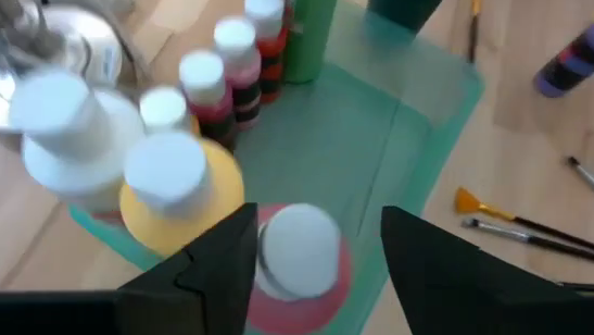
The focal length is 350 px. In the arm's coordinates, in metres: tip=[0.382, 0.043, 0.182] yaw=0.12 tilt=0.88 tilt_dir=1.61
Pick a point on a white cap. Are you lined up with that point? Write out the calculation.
White cap: pixel (302, 246)
Going straight down, the gripper lands at: (321, 219)
Offset right in the image ~ -0.006 m
Offset up in the image ~ -0.009 m
Image right, in the arm's axes = (cos(yaw), sin(yaw)) = (cos(0.12), sin(0.12)) = (0.993, 0.120)
Image up, in the arm's axes = (-sin(yaw), cos(yaw)) = (-0.120, 0.993)
Move = offset right * image right + offset up * image up = -0.006 * (0.993, 0.120) + (-0.009) * (-0.120, 0.993) = (-0.005, -0.010) m
New position = tip + move = (0.382, 0.043) + (-0.005, -0.010) = (0.377, 0.033) m
Distance to move = sqrt((-0.005)**2 + (-0.010)**2) = 0.011 m
Lined up (within 0.02 m)? 0.011 < 0.02, so yes
